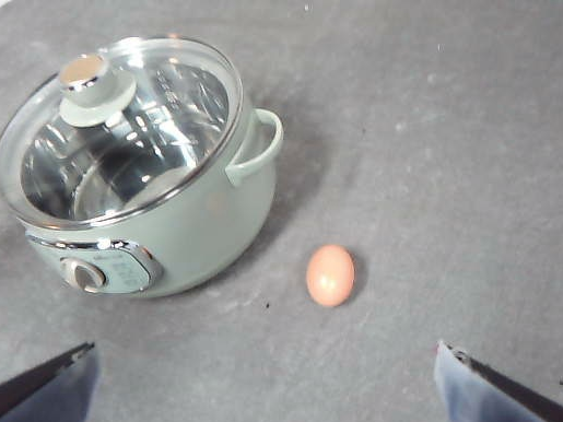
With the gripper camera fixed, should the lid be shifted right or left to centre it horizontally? Right.
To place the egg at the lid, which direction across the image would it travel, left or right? Left.
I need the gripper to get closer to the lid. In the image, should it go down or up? Up.
